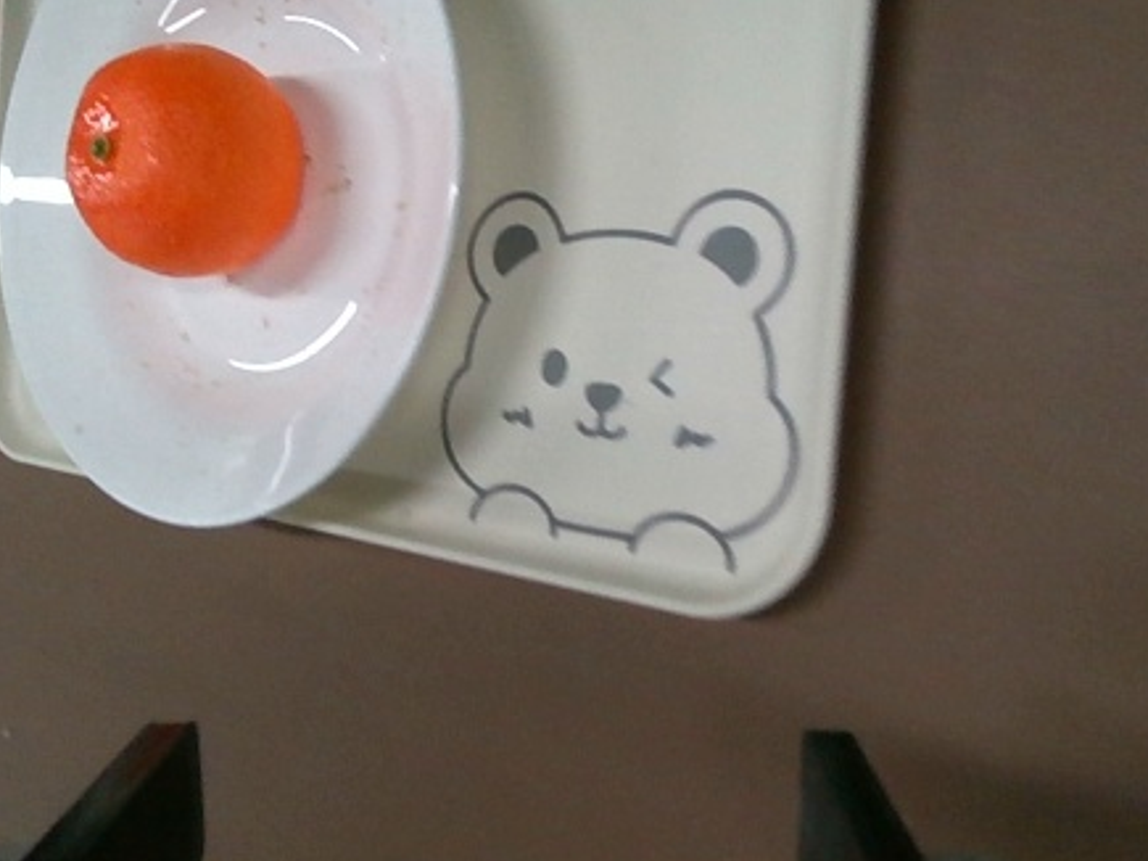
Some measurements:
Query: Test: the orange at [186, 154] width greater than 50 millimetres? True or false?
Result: true
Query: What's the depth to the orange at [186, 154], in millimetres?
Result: Maybe 303 millimetres.
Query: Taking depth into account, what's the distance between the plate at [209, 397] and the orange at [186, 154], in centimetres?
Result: Somewhere around 10.5 centimetres.
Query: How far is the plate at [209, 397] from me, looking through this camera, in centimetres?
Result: It's about 37.6 centimetres away.
